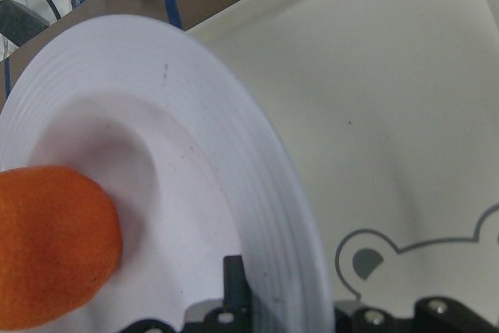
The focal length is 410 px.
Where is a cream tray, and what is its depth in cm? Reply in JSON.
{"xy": [397, 79], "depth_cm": 21.9}
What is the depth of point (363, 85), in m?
0.229
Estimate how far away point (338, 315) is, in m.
0.116
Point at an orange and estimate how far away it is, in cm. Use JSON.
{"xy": [28, 244], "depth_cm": 16.2}
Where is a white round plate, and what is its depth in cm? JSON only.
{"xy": [201, 125], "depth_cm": 14.0}
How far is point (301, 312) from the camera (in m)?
0.114
